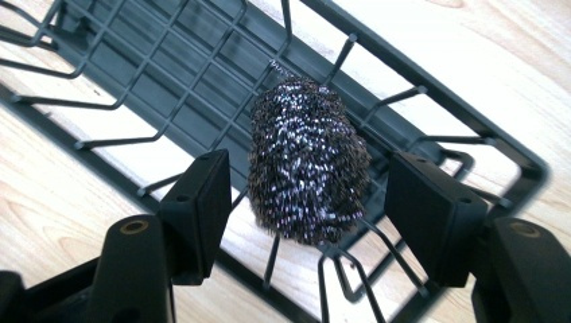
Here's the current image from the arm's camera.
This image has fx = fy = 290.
Q: Camera distance of the spot at pixel (162,72) (centimeters)? No need to be exact.
A: approx. 17cm
Q: I'd like the distance from the camera to the spot at pixel (540,50). Answer in centimeters. No need to be exact.
A: approx. 18cm
Q: The spot at pixel (513,112) is how far from the camera (centimeters)? No need to be exact.
A: approx. 19cm
Q: Give me the depth of the spot at pixel (272,53). Answer in centimeters. No need to be exact.
A: approx. 18cm
Q: Tell me the distance from the viewpoint to the spot at pixel (229,137). Answer in centimeters. No need to be exact.
A: approx. 18cm
Q: what is distance of the spot at pixel (113,73) to the camera
Answer in centimeters. No need to be exact.
A: approx. 18cm
Q: Estimate the real-world distance between the spot at pixel (513,112) and the spot at pixel (31,57). Answer in centimeters. No need to be exact.
A: approx. 32cm
Q: The spot at pixel (31,57) is how far from the camera (centimeters)? No need to be exact.
A: approx. 20cm
